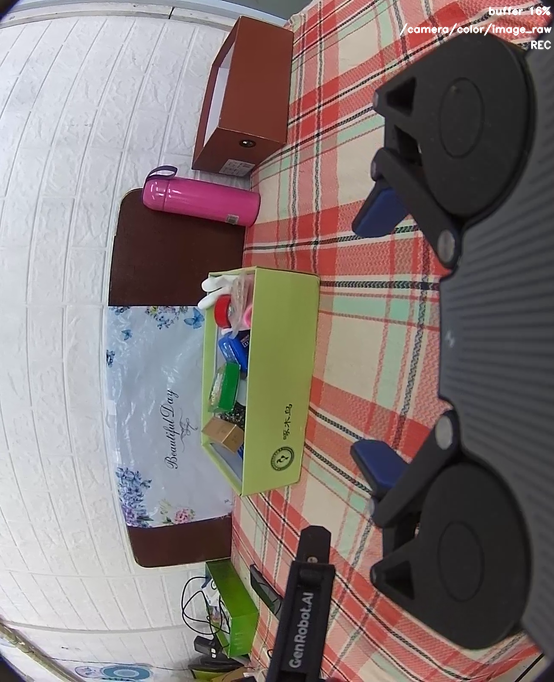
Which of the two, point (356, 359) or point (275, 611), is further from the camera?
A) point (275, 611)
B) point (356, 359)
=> A
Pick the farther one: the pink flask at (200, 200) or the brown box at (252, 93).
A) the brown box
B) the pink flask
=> B
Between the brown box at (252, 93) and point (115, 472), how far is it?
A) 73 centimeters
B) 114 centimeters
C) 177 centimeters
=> A
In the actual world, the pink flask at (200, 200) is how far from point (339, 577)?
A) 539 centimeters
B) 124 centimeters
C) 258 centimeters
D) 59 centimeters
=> D
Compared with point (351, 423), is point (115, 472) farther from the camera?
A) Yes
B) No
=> A
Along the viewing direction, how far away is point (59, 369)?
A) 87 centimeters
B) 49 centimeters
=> B
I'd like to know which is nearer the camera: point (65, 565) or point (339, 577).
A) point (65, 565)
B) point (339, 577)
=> B
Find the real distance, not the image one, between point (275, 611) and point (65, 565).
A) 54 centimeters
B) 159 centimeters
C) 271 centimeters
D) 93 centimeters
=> A
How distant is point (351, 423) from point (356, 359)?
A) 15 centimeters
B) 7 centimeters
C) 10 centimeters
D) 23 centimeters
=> B
